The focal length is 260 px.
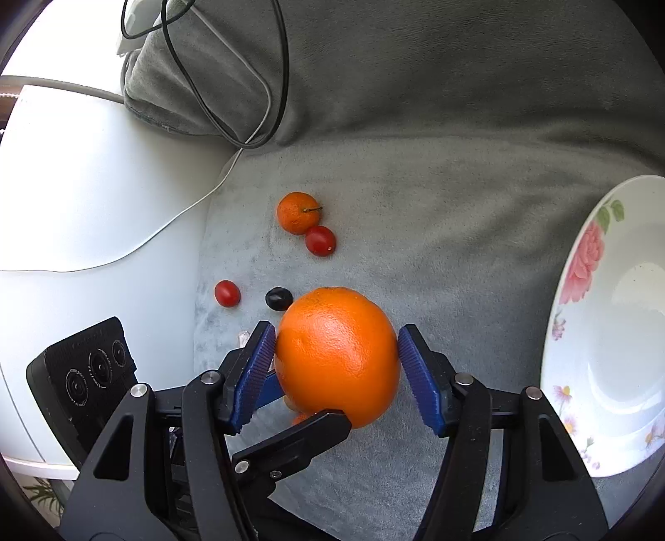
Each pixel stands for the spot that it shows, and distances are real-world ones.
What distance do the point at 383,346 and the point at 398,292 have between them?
7.1cm

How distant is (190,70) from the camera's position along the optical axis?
153 millimetres

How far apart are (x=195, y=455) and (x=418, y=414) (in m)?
0.157

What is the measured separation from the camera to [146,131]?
0.247 m

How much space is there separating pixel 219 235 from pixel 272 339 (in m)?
0.255

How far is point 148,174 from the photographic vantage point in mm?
271

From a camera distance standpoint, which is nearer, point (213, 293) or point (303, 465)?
point (303, 465)

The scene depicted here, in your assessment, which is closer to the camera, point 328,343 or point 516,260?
point 328,343

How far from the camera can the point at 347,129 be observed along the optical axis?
0.748ft

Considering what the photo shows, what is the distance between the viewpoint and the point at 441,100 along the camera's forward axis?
15.3cm

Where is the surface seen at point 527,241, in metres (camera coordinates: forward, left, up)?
(0.121, -0.115, 0.012)

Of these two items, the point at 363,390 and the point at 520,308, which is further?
the point at 520,308

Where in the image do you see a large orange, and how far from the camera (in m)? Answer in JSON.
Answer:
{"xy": [339, 358], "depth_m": 0.101}

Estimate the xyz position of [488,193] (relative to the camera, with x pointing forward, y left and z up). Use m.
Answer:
(0.137, -0.098, 0.044)

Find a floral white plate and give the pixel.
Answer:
(603, 333)

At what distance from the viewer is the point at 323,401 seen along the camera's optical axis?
3.88 inches

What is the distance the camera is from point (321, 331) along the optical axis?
107 mm

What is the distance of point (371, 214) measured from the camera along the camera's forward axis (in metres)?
0.188
